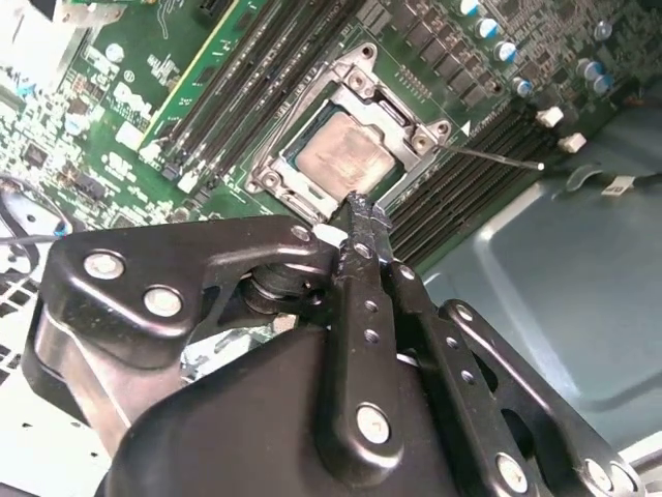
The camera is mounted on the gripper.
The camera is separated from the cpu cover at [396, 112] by 21.0 cm.
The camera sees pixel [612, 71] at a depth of 20.3 cm.
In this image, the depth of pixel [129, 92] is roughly 21.0 cm.
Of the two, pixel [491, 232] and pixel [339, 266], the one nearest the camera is pixel [339, 266].
